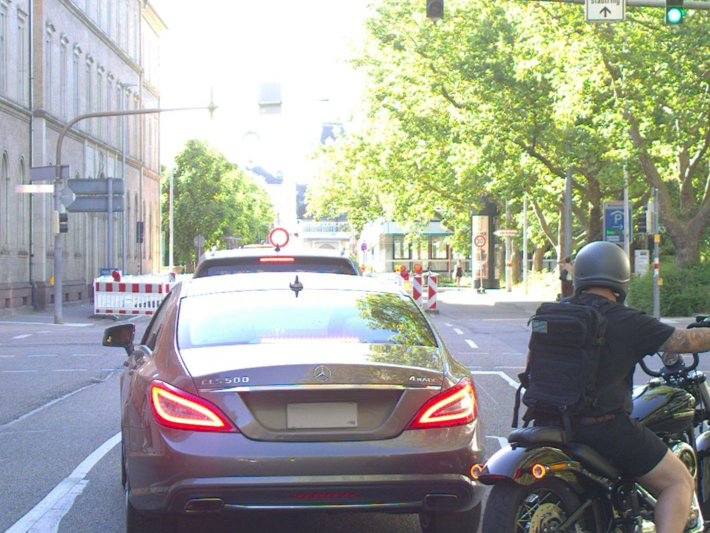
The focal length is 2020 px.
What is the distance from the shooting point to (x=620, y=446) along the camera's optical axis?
28.6ft

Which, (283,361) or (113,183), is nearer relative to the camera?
(283,361)

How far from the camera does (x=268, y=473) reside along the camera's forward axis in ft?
31.3

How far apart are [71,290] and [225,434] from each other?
176 ft

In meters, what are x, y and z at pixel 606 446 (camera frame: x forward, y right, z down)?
(8.70, 1.08, 0.77)

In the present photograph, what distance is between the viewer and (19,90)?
55.4m

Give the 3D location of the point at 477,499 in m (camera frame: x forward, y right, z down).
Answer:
(8.67, 0.53, 1.00)

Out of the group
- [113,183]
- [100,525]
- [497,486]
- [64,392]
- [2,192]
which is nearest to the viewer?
[497,486]

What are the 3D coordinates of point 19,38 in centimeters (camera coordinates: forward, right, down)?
(5521, -919, -618)

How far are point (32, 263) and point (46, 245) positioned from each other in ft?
8.51

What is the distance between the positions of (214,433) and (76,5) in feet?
185

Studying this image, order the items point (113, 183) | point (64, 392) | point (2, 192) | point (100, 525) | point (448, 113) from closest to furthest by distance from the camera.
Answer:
point (100, 525)
point (64, 392)
point (2, 192)
point (113, 183)
point (448, 113)

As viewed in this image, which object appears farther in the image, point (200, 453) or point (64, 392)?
point (64, 392)

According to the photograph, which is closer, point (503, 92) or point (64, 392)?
point (64, 392)

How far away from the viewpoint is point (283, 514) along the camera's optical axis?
31.5ft

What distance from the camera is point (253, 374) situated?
9.71 meters

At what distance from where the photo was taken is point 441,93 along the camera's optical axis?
7607 cm

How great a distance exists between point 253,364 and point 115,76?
6606 centimetres

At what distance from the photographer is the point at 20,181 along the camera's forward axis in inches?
2210

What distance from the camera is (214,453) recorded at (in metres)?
9.58

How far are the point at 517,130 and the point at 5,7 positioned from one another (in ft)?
76.7

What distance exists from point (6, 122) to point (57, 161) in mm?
7377

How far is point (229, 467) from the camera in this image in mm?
9542
